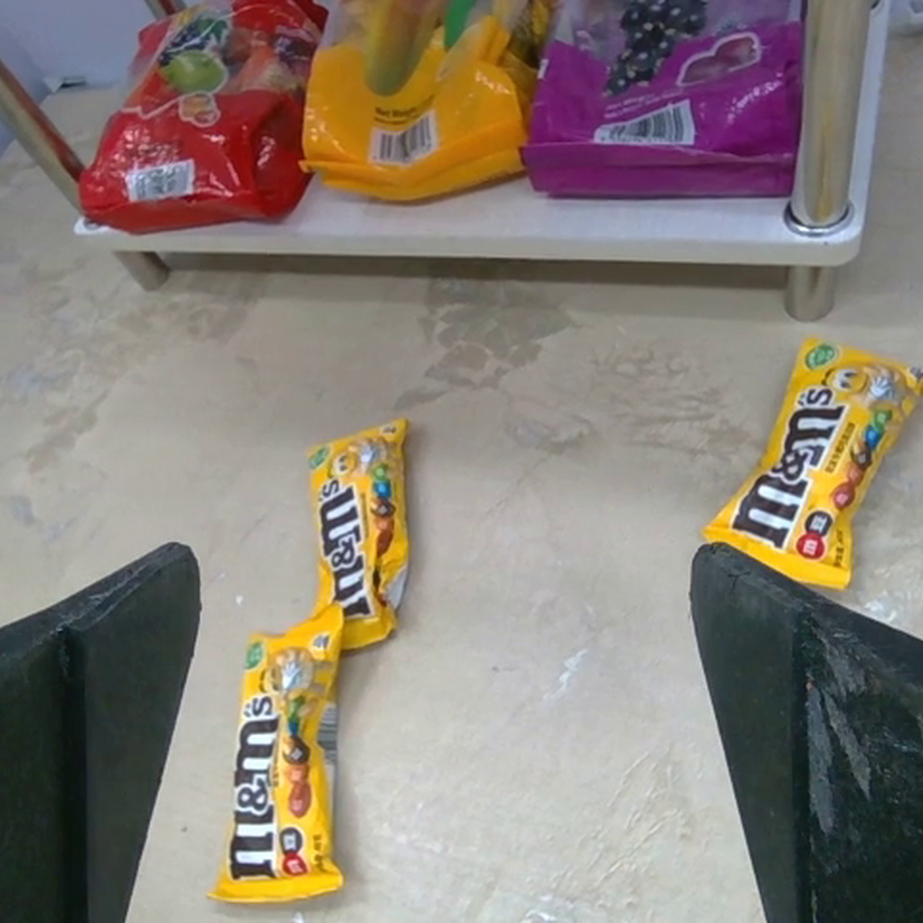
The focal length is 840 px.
Input: Does a leftward nudge carry the red pouch at pixel x=197, y=154 away from the centre or toward the centre of the image?
Output: away from the centre
Input: If my eyes are on the packet at pixel x=356, y=466 and I'm where the camera is, should I glance right or left to spot the red pouch at pixel x=197, y=154?
Output: left
Input: In the camera image, with column numbers increasing rightward, does the purple pouch at pixel x=668, y=97 have a larger or smaller column number than the gripper?
Output: larger
Input: Reading this image like a line of Arabic text, which would you reach first, the packet at pixel x=356, y=466 or the purple pouch at pixel x=668, y=97?
Output: the purple pouch
